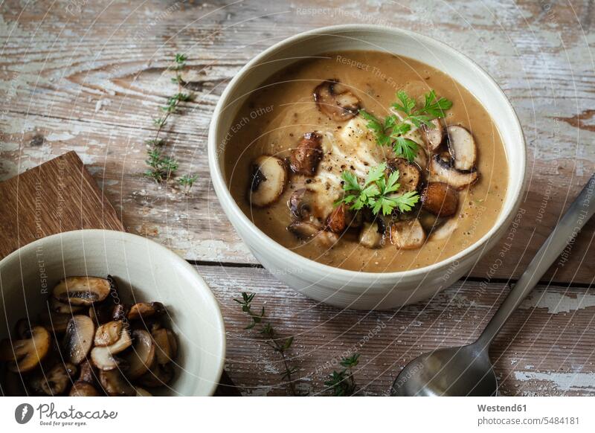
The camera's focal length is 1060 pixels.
In this image, which is closer: the small ceramic bowl near (335,277) or the thyme sprig near (158,142)?
The small ceramic bowl
depth check: the bowl rim near (330,269) vs the surface at (155,79), which is farther
The surface at (155,79)
Need the closer of the fresh parsley garnish near (401,127) and the surface at (561,28) to the camera.
The fresh parsley garnish near (401,127)
So how far away from us is the spoon bowl near (448,374) in this picture? Roughly is fine.
Around 50 centimeters
